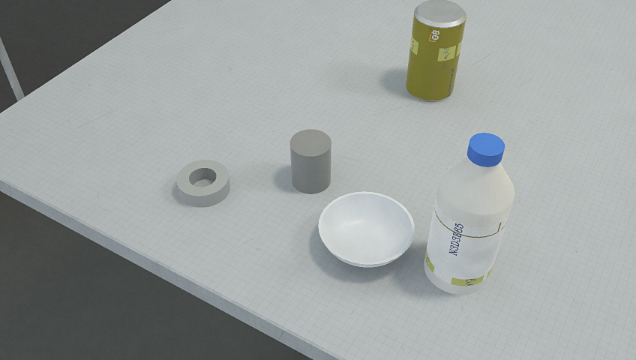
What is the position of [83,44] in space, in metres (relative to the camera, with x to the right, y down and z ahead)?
(-0.949, -0.548, 2.560)

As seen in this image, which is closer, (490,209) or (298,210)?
(490,209)

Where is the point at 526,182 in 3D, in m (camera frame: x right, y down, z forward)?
(0.248, 0.003, 0.754)

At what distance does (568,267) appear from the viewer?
664mm

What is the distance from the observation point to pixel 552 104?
2.823ft

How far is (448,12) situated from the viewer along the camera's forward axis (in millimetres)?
798

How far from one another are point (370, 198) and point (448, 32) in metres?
0.24

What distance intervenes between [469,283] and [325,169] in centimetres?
20.6

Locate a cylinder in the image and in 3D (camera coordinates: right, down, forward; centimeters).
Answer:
(310, 161), at (-0.8, -2.0, 70.5)

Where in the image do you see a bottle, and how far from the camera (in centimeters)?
[469, 217], 56.1 centimeters

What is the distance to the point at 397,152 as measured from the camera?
0.79m

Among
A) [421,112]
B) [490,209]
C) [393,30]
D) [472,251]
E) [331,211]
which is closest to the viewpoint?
[490,209]

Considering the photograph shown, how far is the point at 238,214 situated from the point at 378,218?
6.22 inches

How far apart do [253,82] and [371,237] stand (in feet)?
1.08

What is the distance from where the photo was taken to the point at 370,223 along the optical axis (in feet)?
2.31

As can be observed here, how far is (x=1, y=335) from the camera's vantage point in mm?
1604

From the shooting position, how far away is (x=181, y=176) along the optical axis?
0.74 m

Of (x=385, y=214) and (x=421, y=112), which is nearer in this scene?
(x=385, y=214)

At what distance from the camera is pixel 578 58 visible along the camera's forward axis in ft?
3.08
